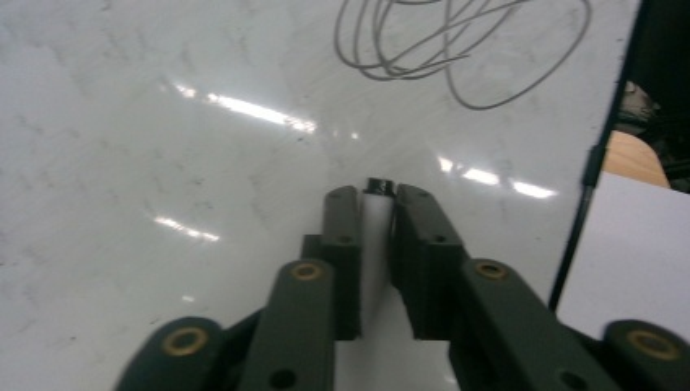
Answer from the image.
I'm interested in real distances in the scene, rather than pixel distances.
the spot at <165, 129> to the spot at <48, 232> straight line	2 inches
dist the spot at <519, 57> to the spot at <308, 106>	3 inches
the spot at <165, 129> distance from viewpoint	5 inches
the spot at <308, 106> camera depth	4 inches
